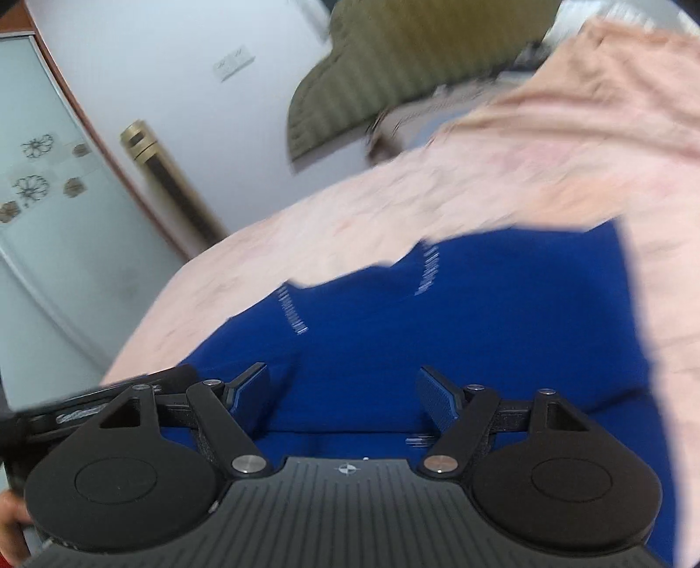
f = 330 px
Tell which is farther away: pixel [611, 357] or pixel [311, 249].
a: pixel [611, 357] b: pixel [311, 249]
b
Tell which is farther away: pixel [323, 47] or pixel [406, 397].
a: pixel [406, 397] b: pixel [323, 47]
b
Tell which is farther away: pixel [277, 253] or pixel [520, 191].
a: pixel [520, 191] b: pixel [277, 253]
b
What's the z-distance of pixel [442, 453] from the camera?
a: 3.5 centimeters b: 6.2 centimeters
b
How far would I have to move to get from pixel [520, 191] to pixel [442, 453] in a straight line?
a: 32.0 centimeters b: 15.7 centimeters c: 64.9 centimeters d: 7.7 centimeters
a
